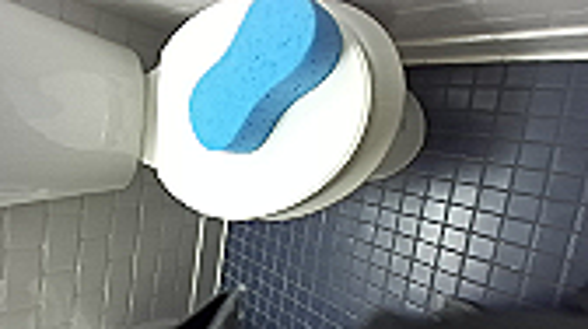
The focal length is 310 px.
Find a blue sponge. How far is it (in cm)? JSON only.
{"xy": [278, 61], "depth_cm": 34.5}
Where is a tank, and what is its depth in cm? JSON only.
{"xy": [71, 78], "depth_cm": 58.1}
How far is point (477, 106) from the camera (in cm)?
65.7
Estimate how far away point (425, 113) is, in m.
0.724
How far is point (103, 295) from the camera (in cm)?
88.6
